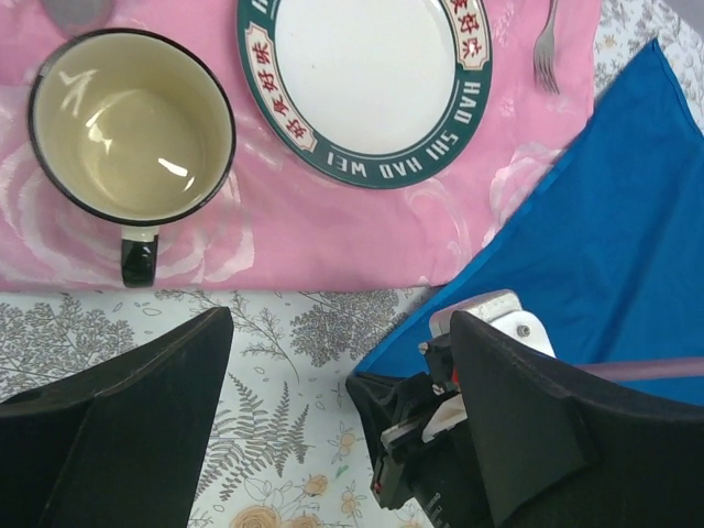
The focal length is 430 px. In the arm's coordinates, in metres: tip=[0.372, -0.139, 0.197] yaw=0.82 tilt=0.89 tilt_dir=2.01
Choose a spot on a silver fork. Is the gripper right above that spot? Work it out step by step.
Silver fork: pixel (543, 54)
Spot straight below the gripper: (244, 278)
Error right in the picture: about 0.266 m
Error up in the picture: about 0.195 m
Picture right, in the arm's axes = (cos(yaw), sin(yaw)) = (cos(0.82), sin(0.82)) = (0.682, 0.731)
Picture up, in the arm's axes = (-sin(yaw), cos(yaw)) = (-0.731, 0.682)
Move = error right * picture right + error up * picture up = 0.266 * (0.682, 0.731) + 0.195 * (-0.731, 0.682) = (0.039, 0.327) m
Goal = tip + move = (0.372, -0.139) + (0.039, 0.327) = (0.411, 0.188) m
Distance to move = sqrt(0.039^2 + 0.327^2) = 0.329 m
Lined up (within 0.02 m)? 0.329 >= 0.02, so no
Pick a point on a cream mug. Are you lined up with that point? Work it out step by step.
Cream mug: pixel (130, 120)
Spot straight below the gripper: (244, 278)
Error right in the picture: about -0.069 m
Error up in the picture: about 0.099 m
Picture right, in the arm's axes = (cos(yaw), sin(yaw)) = (cos(0.82), sin(0.82)) = (0.682, 0.731)
Picture up, in the arm's axes = (-sin(yaw), cos(yaw)) = (-0.731, 0.682)
Move = error right * picture right + error up * picture up = -0.069 * (0.682, 0.731) + 0.099 * (-0.731, 0.682) = (-0.119, 0.017) m
Goal = tip + move = (0.372, -0.139) + (-0.119, 0.017) = (0.253, -0.122) m
Distance to move = sqrt((-0.119)^2 + 0.017^2) = 0.120 m
Lined up (within 0.02 m)? 0.120 >= 0.02, so no
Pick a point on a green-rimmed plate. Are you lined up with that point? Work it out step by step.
Green-rimmed plate: pixel (372, 87)
Spot straight below the gripper: (244, 278)
Error right in the picture: about 0.095 m
Error up in the picture: about 0.141 m
Picture right, in the arm's axes = (cos(yaw), sin(yaw)) = (cos(0.82), sin(0.82)) = (0.682, 0.731)
Picture up, in the arm's axes = (-sin(yaw), cos(yaw)) = (-0.731, 0.682)
Move = error right * picture right + error up * picture up = 0.095 * (0.682, 0.731) + 0.141 * (-0.731, 0.682) = (-0.038, 0.166) m
Goal = tip + move = (0.372, -0.139) + (-0.038, 0.166) = (0.334, 0.027) m
Distance to move = sqrt((-0.038)^2 + 0.166^2) = 0.170 m
Lined up (within 0.02 m)? 0.170 >= 0.02, so no
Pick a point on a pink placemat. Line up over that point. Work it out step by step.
Pink placemat: pixel (284, 228)
Spot straight below the gripper: (244, 278)
Error right in the picture: about 0.029 m
Error up in the picture: about 0.035 m
Picture right, in the arm's axes = (cos(yaw), sin(yaw)) = (cos(0.82), sin(0.82)) = (0.682, 0.731)
Picture up, in the arm's axes = (-sin(yaw), cos(yaw)) = (-0.731, 0.682)
Move = error right * picture right + error up * picture up = 0.029 * (0.682, 0.731) + 0.035 * (-0.731, 0.682) = (-0.006, 0.045) m
Goal = tip + move = (0.372, -0.139) + (-0.006, 0.045) = (0.366, -0.094) m
Distance to move = sqrt((-0.006)^2 + 0.045^2) = 0.045 m
Lined up before moving (within 0.02 m)? 0.045 >= 0.02, so no
